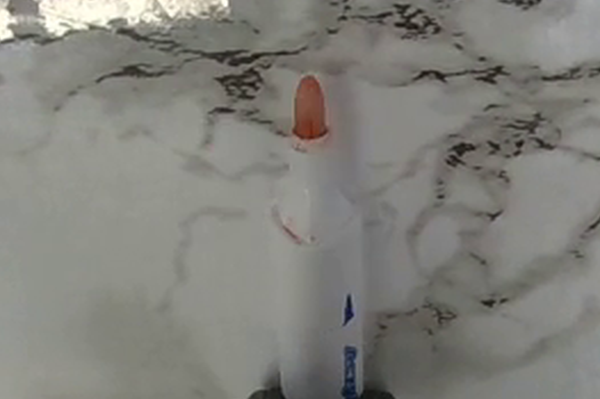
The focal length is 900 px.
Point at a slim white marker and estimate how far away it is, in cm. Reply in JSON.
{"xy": [318, 222], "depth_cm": 12.5}
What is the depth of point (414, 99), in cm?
11.6
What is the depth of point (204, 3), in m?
0.109
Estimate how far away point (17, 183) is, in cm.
12.7
